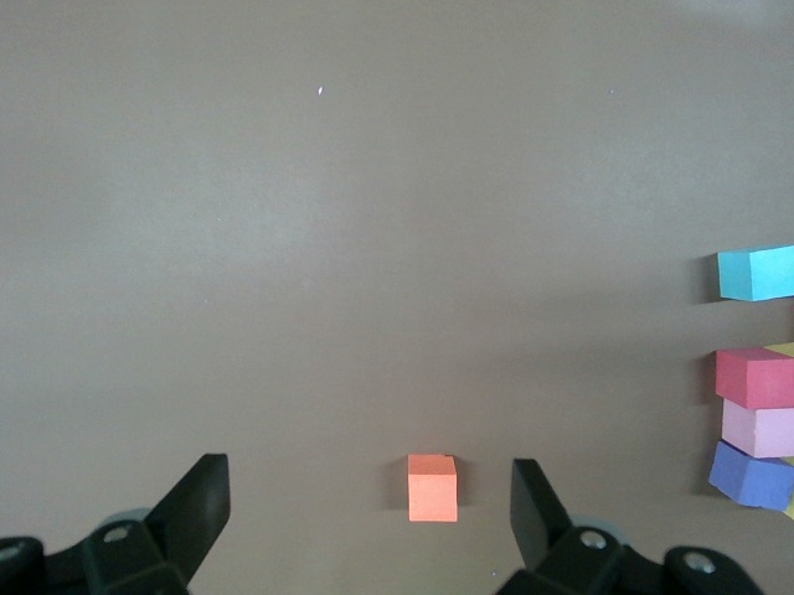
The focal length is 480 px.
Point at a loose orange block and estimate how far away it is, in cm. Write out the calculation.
Pixel: (434, 489)
Edge pixels: (432, 454), (432, 521)
Size in the image = 521 − 454 = 67 px
Real size ≈ 8.2 cm
Depth = focal length × real size ÷ size in the image = 480 × 8.2 ÷ 67 = 58.7 cm
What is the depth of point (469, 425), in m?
0.644
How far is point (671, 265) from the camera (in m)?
0.619
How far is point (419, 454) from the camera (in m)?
0.648
